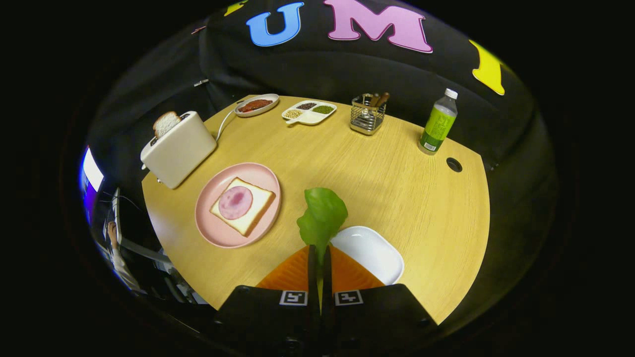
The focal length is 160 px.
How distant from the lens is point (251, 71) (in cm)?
60.0

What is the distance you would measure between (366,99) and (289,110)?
269mm

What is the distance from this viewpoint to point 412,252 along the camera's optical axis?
8.52 inches

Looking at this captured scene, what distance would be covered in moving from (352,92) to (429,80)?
307mm

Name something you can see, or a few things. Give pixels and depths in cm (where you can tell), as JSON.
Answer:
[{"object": "green-labelled bottle", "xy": [438, 123], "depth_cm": 27.7}, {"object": "round wooden table", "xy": [386, 168], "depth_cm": 33.5}, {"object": "green lettuce leaf", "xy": [322, 216]}, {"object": "cream toaster", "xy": [178, 148]}, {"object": "wire holder", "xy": [367, 115]}, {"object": "white tray", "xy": [374, 252], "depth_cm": 21.8}]

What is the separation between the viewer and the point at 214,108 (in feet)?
2.877

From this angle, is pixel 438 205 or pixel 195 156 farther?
pixel 195 156

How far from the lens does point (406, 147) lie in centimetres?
38.1

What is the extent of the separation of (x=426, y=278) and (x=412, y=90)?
60.7 centimetres

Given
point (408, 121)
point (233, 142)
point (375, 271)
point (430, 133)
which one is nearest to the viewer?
point (375, 271)

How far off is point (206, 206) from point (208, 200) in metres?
0.016

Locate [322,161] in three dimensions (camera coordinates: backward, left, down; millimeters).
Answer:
(-357, 0, -59)

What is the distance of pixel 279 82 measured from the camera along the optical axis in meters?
0.622

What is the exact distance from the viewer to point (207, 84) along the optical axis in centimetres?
68.9

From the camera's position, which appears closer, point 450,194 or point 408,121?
point 450,194

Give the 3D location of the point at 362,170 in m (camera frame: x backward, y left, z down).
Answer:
(-0.335, -0.085, -0.034)

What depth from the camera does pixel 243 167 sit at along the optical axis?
1.076 feet

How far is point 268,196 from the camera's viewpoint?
0.275m
